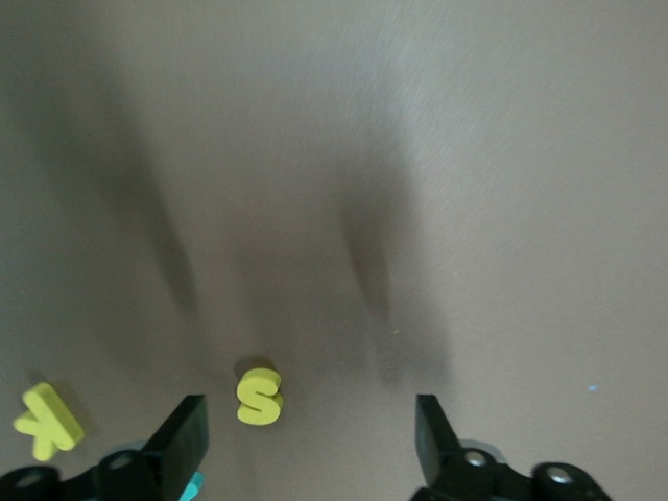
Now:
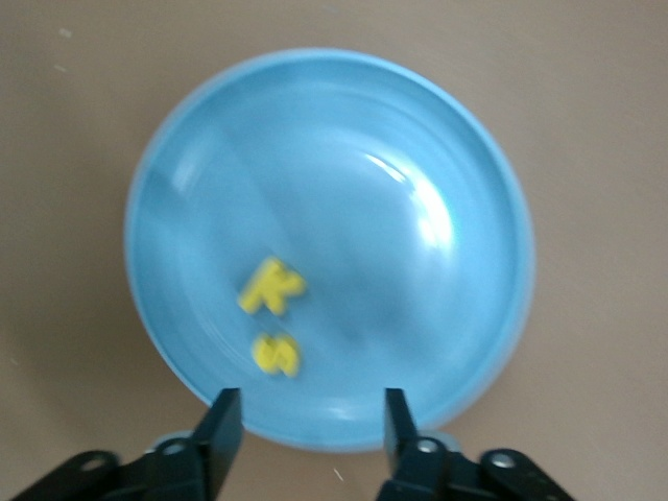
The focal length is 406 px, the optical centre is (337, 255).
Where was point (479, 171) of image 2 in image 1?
out of view
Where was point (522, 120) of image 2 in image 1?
out of view
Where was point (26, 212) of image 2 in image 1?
out of view
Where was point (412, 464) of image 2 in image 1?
on the gripper
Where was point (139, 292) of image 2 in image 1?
out of view
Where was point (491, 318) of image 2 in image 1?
out of view
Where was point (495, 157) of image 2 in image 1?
out of view
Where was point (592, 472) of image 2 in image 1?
[351, 44]
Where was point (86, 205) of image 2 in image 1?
out of view
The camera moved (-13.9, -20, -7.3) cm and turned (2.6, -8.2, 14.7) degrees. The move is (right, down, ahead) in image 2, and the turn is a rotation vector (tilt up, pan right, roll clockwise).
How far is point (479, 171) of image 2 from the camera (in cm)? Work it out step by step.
Match in image 1: out of view, so can't triangulate
Estimated depth ≈ 18.8 cm
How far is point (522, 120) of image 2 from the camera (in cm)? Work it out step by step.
Match in image 1: out of view, so can't triangulate
Estimated depth ≈ 19.5 cm
